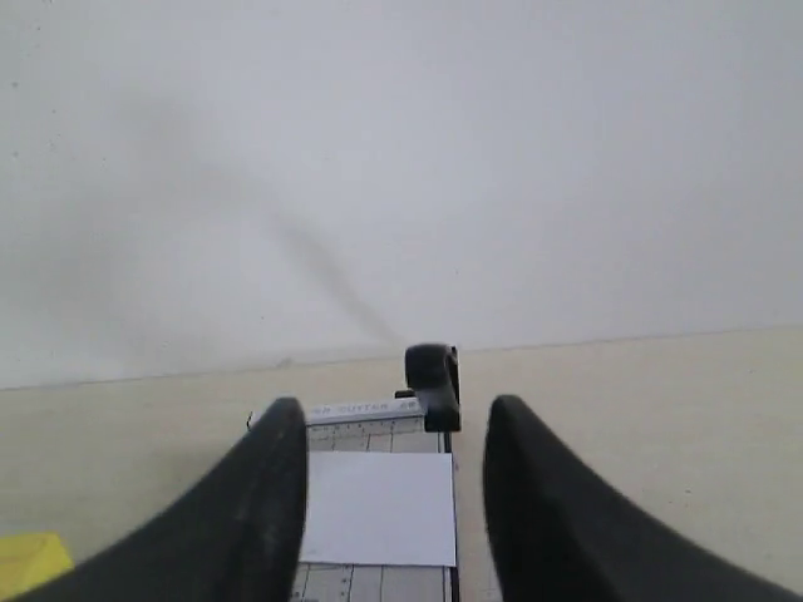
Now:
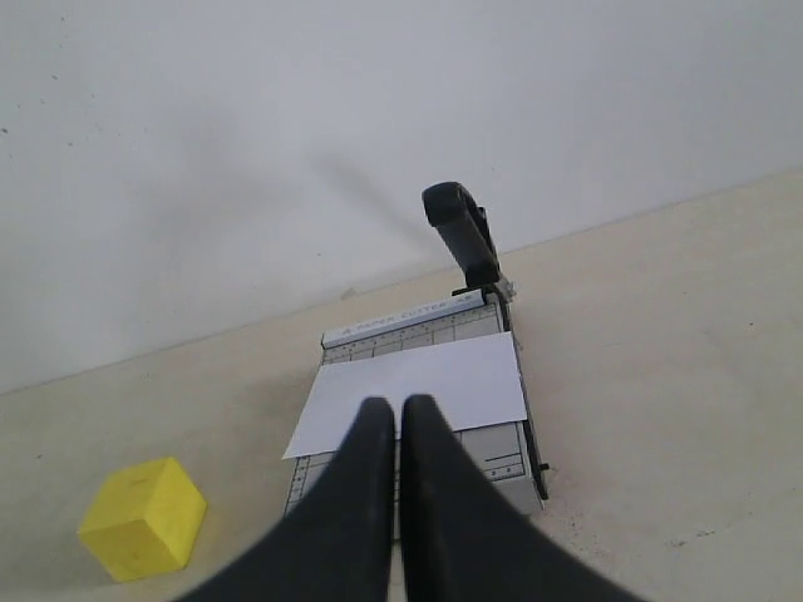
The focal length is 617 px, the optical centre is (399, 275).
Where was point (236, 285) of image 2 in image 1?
[167, 332]
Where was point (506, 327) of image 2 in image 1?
[447, 448]
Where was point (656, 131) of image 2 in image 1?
[621, 267]
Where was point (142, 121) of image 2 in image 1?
[104, 147]
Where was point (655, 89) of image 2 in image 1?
[627, 229]
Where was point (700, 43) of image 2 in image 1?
[677, 195]
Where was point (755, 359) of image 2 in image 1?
[690, 534]
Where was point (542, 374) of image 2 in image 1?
[475, 504]
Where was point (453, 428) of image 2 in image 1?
[375, 561]
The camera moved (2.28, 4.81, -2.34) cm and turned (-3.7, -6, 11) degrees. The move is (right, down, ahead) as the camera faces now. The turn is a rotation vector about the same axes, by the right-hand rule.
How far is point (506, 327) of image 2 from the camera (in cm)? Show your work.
Same point in image 1: (447, 448)
Lens distortion: small
With the camera's turn undone = (447, 448) rotated by (3.7, 6, -11) degrees = (540, 390)
Disparity in y = 390 - 327 = 63 px
Pixels from centre = 390 - 275 = 115 px
Depth = (focal length × move down - pixels from centre × move ahead) / disparity = (617 × 4.81 - 115 × (-2.34)) / 63 = (2967.77 - (-269.1)) / 63 = 3236.87 / 63 = 51.4 cm
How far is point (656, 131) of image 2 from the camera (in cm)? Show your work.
Same point in image 1: (621, 267)
Lens distortion: small
With the camera's turn undone = (621, 267) rotated by (3.7, 6, -11) degrees = (688, 175)
Disparity in y = 175 - 131 = 44 px
Pixels from centre = 175 - 275 = -100 px
Depth = (focal length × move down - pixels from centre × move ahead) / disparity = (617 × 4.81 - (-100) × (-2.34)) / 44 = (2967.77 - 234) / 44 = 2733.77 / 44 = 62.1 cm
